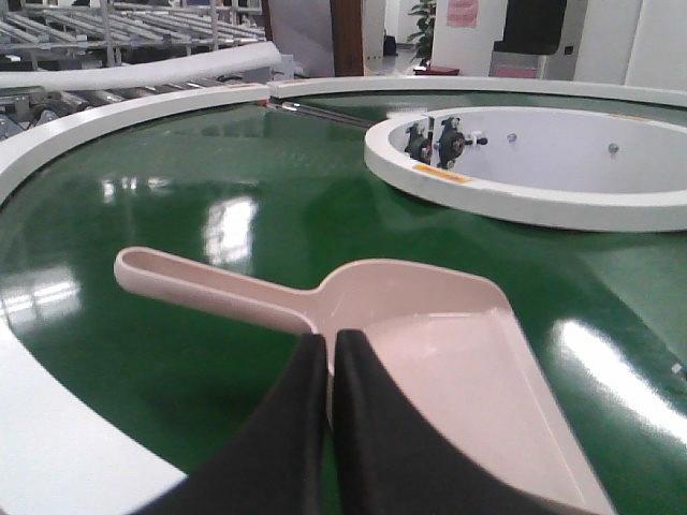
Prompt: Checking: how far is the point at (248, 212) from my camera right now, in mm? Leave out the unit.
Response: 658

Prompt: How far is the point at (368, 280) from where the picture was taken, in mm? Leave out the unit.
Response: 414

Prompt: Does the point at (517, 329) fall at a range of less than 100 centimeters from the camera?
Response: yep

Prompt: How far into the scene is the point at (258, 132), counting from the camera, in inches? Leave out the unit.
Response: 41.9

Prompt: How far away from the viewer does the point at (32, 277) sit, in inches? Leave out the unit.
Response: 19.2

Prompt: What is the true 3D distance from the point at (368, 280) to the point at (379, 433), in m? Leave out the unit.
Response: 0.339

